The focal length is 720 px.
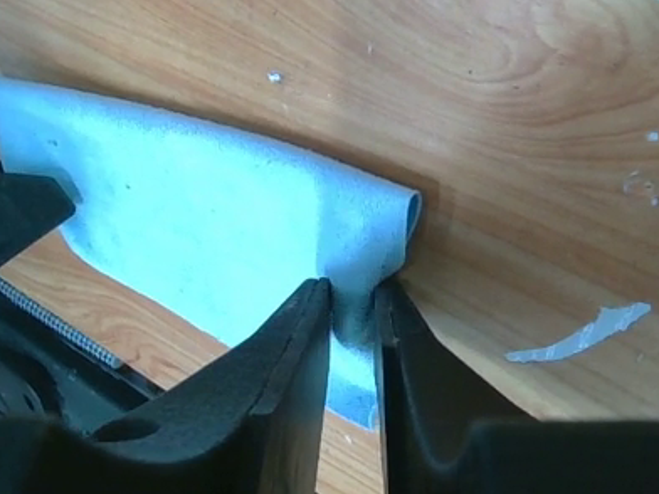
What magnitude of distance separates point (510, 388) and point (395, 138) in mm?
57

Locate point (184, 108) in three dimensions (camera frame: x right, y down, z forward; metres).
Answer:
(-0.032, -0.031, 0.161)

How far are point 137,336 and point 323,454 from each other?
7.7 centimetres

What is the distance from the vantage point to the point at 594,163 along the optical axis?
105mm

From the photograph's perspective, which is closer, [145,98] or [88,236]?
[145,98]

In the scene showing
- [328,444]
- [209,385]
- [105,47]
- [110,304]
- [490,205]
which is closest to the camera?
[209,385]

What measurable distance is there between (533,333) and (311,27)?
69mm

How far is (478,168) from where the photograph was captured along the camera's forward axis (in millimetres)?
119

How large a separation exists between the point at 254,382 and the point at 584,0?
66 millimetres

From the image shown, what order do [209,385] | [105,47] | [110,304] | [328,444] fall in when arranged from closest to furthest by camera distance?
[209,385] → [105,47] → [328,444] → [110,304]

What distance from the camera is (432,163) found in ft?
0.411

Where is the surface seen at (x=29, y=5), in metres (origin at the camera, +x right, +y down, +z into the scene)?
(-0.072, -0.058, 0.176)

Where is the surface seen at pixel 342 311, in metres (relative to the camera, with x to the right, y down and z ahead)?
(0.003, 0.014, 0.156)

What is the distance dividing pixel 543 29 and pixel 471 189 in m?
0.032

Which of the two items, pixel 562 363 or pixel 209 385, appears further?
pixel 562 363

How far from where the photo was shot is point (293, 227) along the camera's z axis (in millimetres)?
152

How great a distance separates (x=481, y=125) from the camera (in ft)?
0.375

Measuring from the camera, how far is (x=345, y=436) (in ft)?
0.644

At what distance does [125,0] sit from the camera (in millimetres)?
153

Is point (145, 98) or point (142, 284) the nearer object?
point (145, 98)

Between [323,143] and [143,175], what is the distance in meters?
0.057

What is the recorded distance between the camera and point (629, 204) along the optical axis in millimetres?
106

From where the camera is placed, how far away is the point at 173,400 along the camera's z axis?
8.7cm
